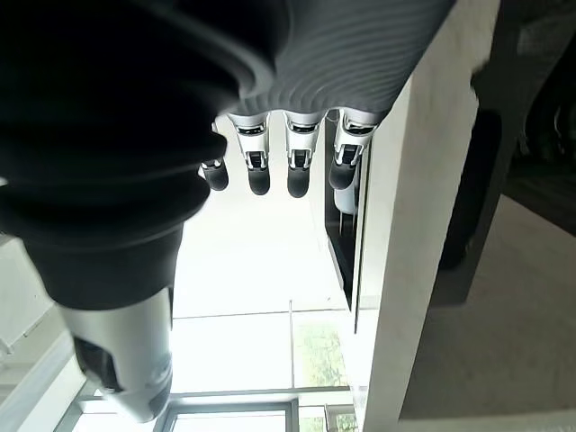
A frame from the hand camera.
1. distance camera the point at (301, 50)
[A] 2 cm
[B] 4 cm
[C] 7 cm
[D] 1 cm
C
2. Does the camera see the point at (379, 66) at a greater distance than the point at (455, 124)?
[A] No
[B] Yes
A
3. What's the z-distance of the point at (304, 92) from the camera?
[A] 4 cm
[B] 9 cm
B
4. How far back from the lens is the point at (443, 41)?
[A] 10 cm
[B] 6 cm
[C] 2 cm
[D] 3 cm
A
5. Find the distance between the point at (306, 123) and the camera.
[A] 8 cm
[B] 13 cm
B
